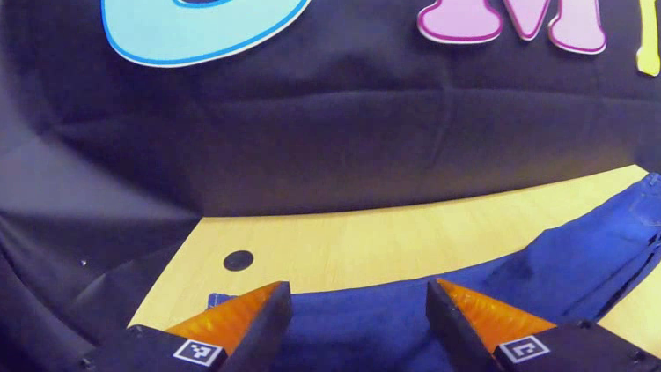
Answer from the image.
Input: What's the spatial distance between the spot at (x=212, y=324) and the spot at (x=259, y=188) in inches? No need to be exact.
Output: approximately 16in
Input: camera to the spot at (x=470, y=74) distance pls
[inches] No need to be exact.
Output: approximately 14in
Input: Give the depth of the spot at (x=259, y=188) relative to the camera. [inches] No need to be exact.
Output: approximately 19in
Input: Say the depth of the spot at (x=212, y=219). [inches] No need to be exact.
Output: approximately 22in
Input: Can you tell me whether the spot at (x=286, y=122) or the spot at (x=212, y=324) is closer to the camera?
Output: the spot at (x=212, y=324)
